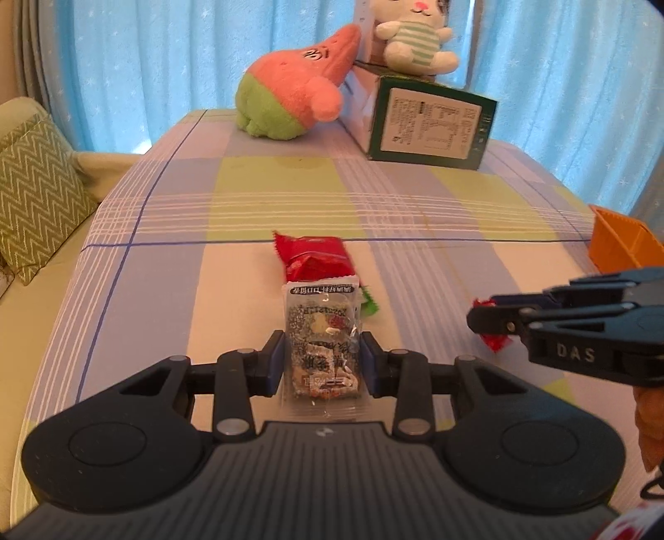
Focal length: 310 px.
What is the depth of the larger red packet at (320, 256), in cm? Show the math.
True span ≈ 5.4 cm
Endpoints: (278, 257), (349, 256)
Span in pixels = sqrt((349 - 278)^2 + (257 - 256)^2) = 71 px
Depth = focal length * true span / span in pixels = 310 * 5.4 / 71 = 23.6 cm
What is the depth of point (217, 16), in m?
0.56
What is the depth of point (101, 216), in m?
0.27
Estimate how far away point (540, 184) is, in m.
0.48
